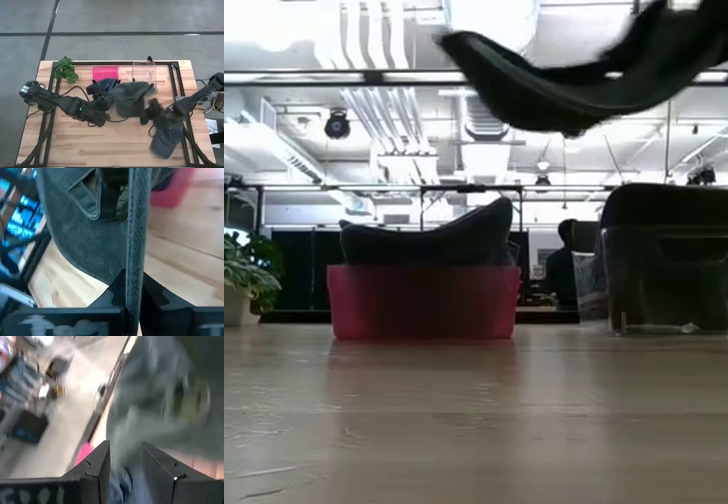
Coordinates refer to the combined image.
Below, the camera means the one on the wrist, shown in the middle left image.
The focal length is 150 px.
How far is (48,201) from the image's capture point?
0.17 metres

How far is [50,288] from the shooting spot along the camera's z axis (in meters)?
0.52

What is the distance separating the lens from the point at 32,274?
0.64m

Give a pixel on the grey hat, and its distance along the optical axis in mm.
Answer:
(135, 261), 62 mm

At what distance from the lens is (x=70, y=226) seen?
173 mm

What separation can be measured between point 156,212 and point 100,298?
0.31 metres

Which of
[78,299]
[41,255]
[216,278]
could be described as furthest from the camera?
[41,255]

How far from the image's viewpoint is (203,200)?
27.8cm

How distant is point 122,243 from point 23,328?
0.12 meters

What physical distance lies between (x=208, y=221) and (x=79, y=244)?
232mm

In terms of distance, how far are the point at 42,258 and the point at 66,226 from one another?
0.52 meters

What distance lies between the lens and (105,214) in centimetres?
13.8

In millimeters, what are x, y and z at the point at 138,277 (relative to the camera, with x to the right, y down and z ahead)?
(11, 11, 64)

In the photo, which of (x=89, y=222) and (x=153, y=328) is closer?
(x=153, y=328)

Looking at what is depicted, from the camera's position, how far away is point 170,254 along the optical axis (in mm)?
289

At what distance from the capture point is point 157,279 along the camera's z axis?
0.29m

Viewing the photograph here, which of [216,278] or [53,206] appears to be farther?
[216,278]

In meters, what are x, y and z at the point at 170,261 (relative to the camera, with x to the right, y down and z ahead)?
(0.112, 0.017, 0.284)
